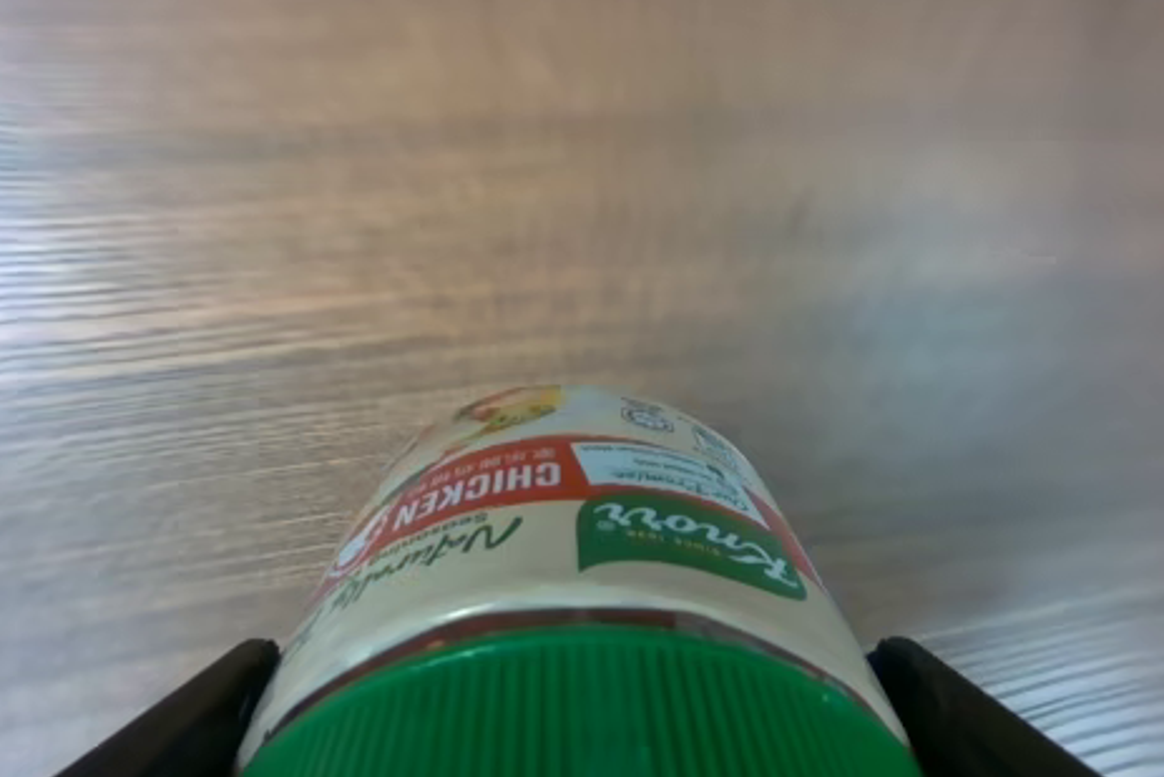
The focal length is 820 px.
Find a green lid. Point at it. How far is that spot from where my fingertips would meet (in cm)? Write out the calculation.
Where the fingertips would meet: at (575, 685), depth: about 9.5 cm
Green lid: at (561, 735), depth: about 5.7 cm
Forward = object depth - fingertip depth = 5.7 - 9.5 = -3.8 cm
Right of the fingertips: about -0.1 cm
Down from the fingertips: about -1.0 cm
Straight-line distance = sqrt(forward^2 + right^2 + down^2) = sqrt((-3.8)^2 + (-0.1)^2 + (-1.0)^2) = 3.9 cm
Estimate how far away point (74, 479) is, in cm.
21.4
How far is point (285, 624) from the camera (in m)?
0.23
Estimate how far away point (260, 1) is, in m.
0.21
